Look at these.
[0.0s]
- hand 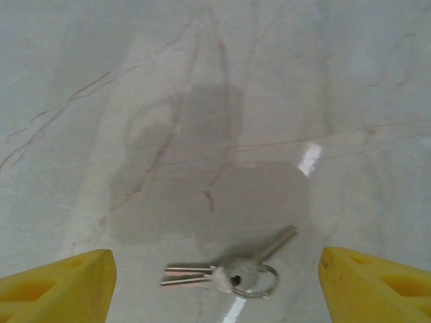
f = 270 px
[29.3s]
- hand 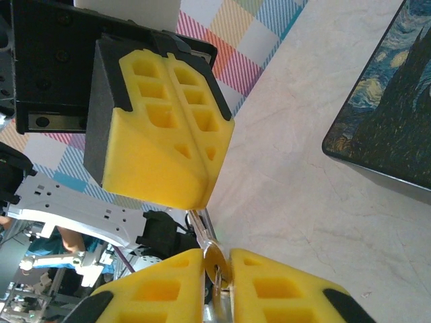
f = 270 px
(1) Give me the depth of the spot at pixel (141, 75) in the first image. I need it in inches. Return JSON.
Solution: {"result_in": 4.1}
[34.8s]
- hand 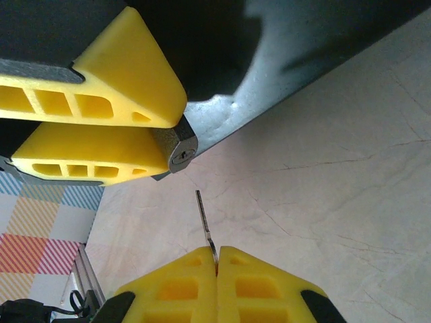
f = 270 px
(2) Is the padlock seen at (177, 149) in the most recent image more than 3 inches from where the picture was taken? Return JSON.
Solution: {"result": true}
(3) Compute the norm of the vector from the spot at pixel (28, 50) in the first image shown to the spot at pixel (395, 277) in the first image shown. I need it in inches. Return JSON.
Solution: {"result_in": 5.6}
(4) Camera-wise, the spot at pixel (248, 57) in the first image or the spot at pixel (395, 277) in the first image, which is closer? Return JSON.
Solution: {"result": "spot at pixel (395, 277) in the first image"}
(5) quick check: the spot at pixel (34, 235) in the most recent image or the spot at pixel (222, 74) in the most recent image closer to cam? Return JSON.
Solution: {"result": "spot at pixel (222, 74) in the most recent image"}
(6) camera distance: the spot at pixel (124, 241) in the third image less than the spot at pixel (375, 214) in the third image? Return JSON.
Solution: {"result": false}
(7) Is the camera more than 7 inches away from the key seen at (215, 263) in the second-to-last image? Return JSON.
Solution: {"result": false}
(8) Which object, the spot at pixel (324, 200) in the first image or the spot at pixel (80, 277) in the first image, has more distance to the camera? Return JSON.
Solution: {"result": "spot at pixel (324, 200) in the first image"}
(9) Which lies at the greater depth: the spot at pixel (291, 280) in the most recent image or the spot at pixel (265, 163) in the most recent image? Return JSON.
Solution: {"result": "spot at pixel (265, 163) in the most recent image"}
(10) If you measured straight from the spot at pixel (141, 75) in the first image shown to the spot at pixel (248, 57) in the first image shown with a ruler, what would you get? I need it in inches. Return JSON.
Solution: {"result_in": 1.7}
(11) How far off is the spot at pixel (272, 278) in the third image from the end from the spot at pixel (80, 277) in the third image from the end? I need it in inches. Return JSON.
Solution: {"result_in": 3.3}
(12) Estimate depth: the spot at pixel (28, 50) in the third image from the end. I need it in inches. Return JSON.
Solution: {"result_in": 4.0}
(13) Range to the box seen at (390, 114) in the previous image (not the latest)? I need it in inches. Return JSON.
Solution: {"result_in": 8.4}
